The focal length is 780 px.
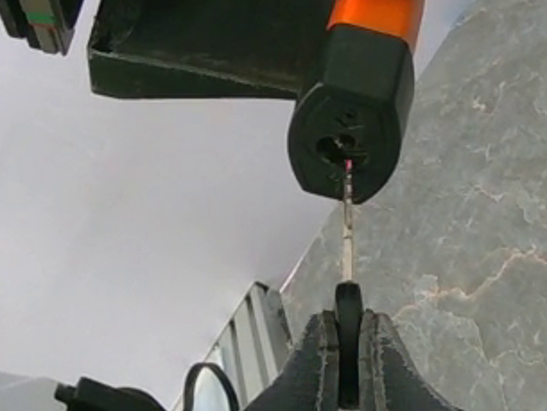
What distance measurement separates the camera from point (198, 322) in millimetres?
759

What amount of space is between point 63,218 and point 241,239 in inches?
6.24

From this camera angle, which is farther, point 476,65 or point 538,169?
point 476,65

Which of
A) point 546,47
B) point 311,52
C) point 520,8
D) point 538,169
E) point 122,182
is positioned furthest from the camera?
point 122,182

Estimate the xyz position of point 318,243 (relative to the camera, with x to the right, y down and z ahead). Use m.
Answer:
(0.040, 0.033, 0.658)

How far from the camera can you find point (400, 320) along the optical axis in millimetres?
462

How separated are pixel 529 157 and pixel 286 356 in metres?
0.27

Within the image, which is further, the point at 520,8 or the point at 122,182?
the point at 122,182

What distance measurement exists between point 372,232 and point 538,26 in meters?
0.18

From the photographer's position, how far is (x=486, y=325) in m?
0.38

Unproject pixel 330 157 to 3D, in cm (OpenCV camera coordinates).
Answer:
(1.3, -1.1, 17.4)

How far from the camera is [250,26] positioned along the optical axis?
0.20 m

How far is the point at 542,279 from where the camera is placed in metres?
0.36

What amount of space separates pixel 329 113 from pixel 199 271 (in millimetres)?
591

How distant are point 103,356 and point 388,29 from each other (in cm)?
65.2

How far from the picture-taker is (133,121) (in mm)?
690

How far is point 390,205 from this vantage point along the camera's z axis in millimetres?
562

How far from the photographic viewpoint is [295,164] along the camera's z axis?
0.582ft

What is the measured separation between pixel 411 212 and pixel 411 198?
0.01 metres

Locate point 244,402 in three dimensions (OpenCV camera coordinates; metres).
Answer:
(-0.021, 0.159, 0.622)

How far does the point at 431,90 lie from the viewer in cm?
59.8

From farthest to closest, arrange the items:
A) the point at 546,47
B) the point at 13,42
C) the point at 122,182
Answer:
the point at 122,182 > the point at 13,42 > the point at 546,47
